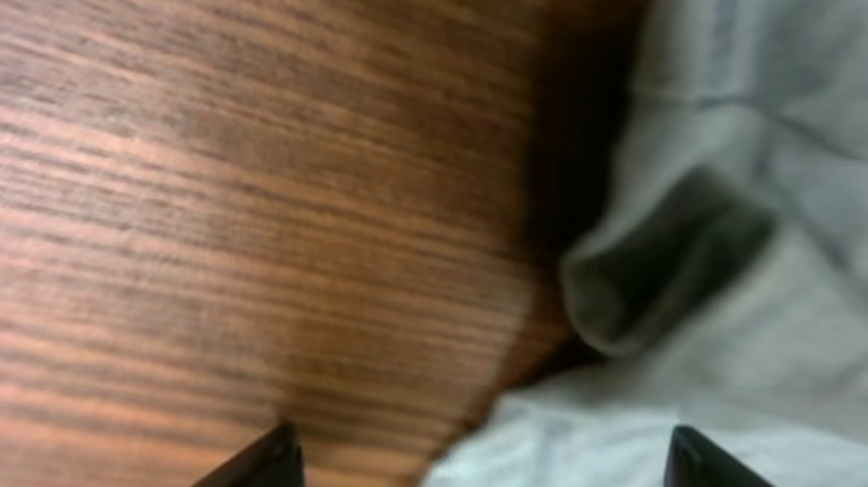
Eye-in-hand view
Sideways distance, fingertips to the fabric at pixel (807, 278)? right by 5.0 centimetres
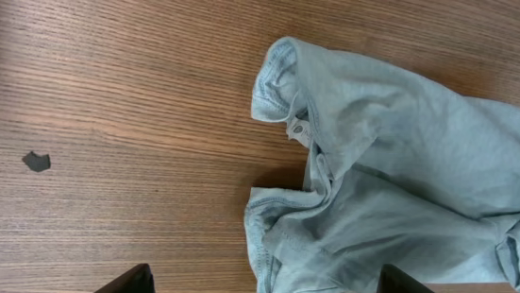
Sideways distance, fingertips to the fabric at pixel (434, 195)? right by 14.4 centimetres
